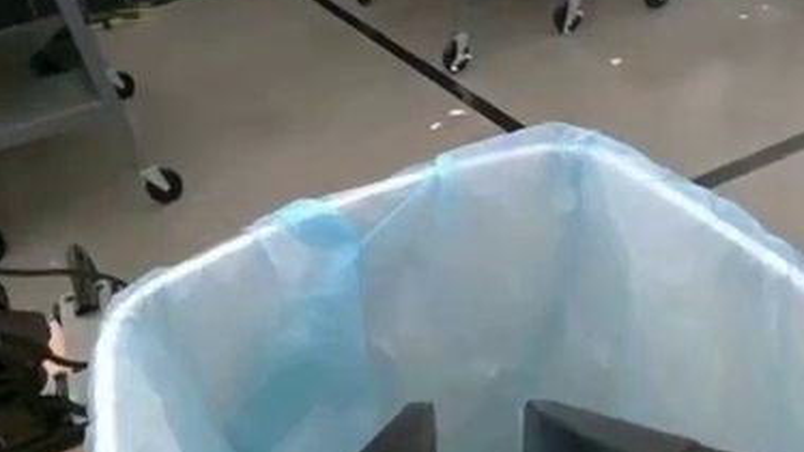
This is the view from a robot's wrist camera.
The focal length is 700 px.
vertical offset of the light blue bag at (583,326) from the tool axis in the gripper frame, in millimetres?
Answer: 42 millimeters down.
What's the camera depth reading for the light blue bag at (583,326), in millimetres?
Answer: ~260 millimeters.
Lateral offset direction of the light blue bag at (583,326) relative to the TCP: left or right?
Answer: Right.
